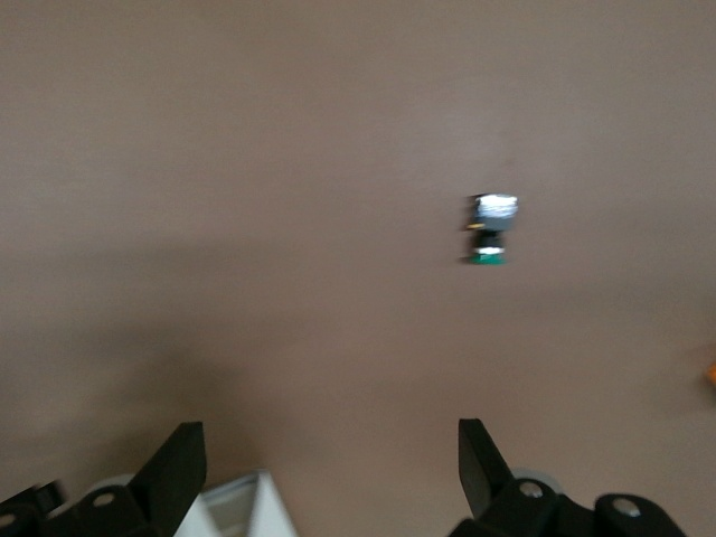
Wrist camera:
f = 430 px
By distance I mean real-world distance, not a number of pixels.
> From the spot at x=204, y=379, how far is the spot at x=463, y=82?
about 454 mm
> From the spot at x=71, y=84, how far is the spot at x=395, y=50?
about 343 mm
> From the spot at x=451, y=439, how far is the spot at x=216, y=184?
about 423 mm
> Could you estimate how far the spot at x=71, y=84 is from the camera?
about 447 mm
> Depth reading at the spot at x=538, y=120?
about 493 mm
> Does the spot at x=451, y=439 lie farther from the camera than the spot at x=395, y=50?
yep
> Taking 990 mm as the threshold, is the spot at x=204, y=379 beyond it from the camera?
nope
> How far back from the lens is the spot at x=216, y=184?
about 476 mm
